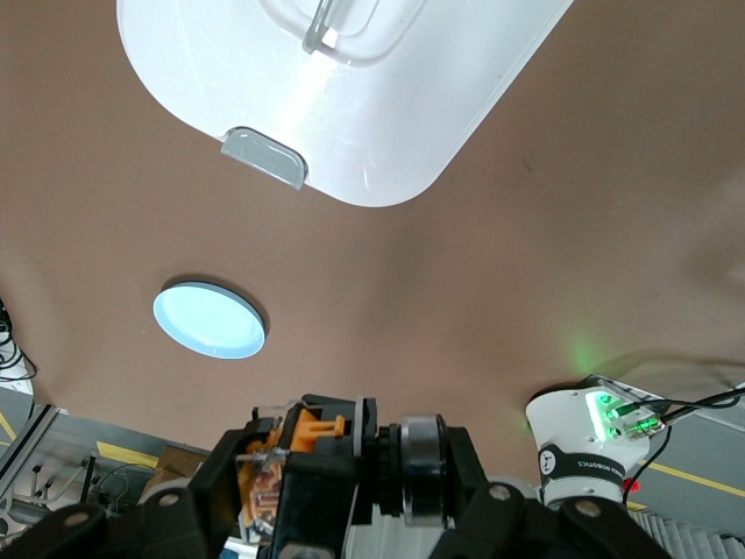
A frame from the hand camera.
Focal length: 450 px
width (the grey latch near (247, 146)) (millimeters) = 24
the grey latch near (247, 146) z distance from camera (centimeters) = 32.8
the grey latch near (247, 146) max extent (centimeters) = 6.1
